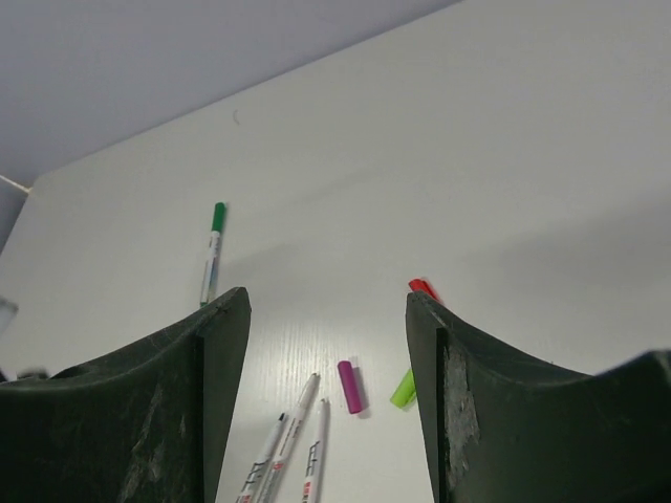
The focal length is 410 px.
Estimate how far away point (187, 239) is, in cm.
52.1
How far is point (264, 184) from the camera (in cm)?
50.9
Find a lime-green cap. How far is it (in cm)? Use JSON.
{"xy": [404, 393], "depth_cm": 31.8}
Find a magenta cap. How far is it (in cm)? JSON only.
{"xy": [348, 379], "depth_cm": 33.7}
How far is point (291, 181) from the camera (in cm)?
49.1
